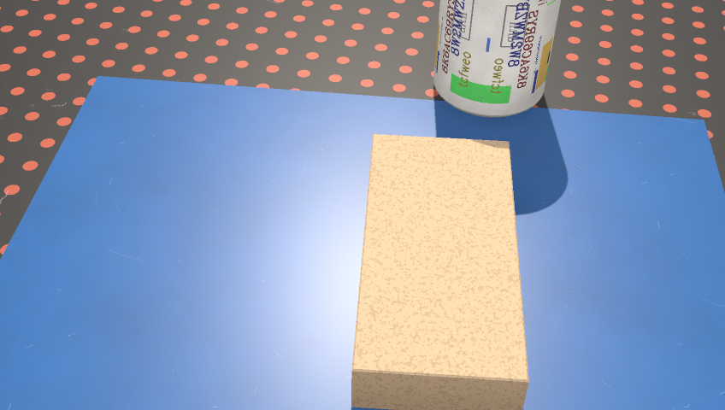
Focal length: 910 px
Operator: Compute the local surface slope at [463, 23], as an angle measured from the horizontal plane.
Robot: Approximately 90 deg
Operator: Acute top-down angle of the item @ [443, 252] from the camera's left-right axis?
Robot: Approximately 86 deg
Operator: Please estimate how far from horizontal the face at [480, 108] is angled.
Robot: Approximately 90 deg
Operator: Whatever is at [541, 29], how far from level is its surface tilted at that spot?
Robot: Approximately 90 deg
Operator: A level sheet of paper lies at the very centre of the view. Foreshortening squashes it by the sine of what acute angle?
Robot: Approximately 43 deg
